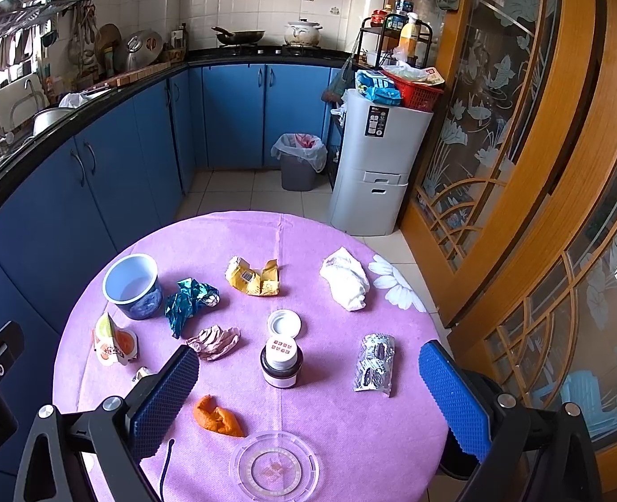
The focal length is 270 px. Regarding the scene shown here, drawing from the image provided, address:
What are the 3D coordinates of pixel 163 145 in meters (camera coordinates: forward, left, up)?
(1.055, 0.663, 0.494)

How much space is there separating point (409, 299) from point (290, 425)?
0.24m

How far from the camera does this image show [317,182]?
1.69 m

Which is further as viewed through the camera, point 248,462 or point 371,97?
point 371,97

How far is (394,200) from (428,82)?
598 mm

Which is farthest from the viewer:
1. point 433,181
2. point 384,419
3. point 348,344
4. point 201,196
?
point 201,196

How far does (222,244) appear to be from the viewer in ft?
1.38

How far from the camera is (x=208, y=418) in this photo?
0.712ft

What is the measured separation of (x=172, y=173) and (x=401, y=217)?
122.9 cm

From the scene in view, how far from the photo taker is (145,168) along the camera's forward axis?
2.974ft

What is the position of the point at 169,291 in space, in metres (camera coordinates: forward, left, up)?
(0.347, 0.196, -0.055)

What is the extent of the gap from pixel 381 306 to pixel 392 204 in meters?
1.01

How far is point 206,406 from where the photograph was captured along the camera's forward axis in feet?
0.78

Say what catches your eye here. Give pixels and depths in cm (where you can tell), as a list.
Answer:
- orange peel (217,419): 22.6 cm
- clear lid (275,463)
- yellow wrapper (253,276): 35.8 cm
- white tissue (346,283): 35.4 cm
- blue foil wrapper (188,303): 31.4 cm
- small bottle (282,363): 23.2 cm

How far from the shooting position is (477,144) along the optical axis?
31.45 inches

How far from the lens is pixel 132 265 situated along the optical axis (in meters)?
0.33

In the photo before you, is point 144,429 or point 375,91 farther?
point 375,91

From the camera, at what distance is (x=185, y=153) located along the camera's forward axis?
1385 mm
